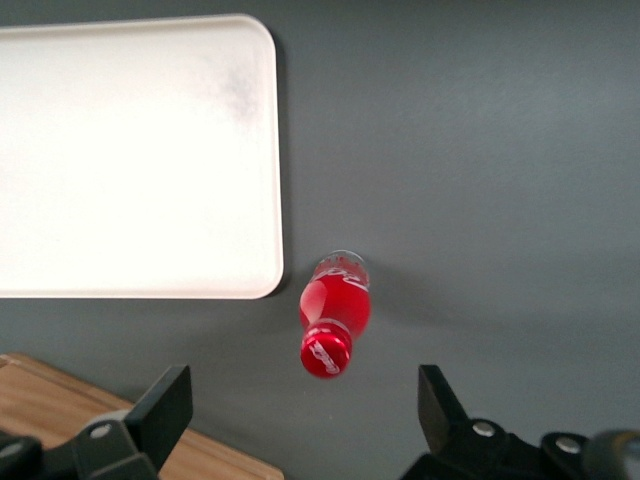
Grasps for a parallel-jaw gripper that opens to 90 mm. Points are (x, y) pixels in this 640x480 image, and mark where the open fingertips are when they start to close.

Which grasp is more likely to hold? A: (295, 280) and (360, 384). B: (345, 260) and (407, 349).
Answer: A

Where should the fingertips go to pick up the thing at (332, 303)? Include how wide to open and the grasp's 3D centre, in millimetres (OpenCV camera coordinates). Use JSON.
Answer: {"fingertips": [[289, 313], [372, 327]], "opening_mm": 49, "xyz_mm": [4, 47, 228]}

